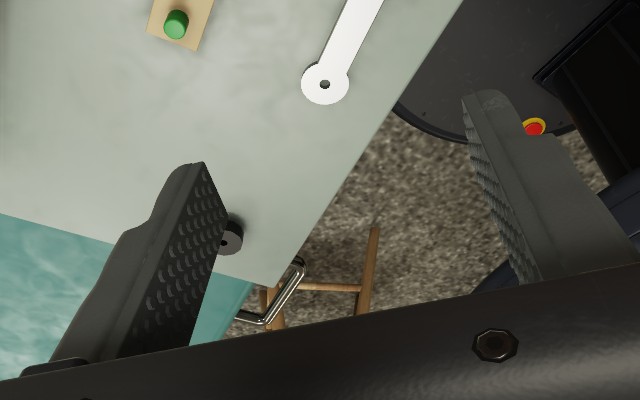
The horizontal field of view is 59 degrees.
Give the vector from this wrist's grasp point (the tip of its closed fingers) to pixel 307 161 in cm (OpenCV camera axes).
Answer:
(-1.3, -1.6, 24.5)

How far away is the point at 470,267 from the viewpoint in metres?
1.693

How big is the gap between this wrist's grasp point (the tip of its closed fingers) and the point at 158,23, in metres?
0.204

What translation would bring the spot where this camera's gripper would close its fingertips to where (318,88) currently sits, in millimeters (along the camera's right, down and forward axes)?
(-6, -59, 199)

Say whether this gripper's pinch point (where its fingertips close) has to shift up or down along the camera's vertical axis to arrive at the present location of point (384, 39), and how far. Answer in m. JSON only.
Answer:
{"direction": "up", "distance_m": 0.085}

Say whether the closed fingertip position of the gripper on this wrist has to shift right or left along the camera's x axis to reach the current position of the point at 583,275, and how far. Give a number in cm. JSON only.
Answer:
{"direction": "right", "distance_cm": 2.6}

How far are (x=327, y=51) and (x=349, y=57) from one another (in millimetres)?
14

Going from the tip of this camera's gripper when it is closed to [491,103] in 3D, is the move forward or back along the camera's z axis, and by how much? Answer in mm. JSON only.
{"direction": "back", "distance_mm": 22}

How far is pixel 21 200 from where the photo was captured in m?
0.423

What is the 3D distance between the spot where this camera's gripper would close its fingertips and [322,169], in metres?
0.250

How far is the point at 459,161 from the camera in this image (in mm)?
1410

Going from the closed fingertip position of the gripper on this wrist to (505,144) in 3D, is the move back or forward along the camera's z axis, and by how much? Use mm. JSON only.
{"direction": "back", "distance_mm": 39}

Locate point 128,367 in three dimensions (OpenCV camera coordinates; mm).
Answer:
(-25, 22, 73)

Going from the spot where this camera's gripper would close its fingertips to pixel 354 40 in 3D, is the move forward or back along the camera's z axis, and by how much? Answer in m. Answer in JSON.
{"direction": "forward", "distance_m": 0.177}

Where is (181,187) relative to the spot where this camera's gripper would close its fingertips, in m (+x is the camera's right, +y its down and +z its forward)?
(-0.041, 0.008, -0.010)

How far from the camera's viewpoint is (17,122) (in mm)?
375

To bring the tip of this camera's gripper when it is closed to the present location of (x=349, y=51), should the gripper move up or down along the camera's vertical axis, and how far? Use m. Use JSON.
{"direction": "up", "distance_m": 0.078}

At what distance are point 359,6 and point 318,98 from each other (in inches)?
2.57

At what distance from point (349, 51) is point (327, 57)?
14 millimetres

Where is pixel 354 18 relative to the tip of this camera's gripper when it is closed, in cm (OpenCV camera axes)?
(1.5, -9.3, 16.8)
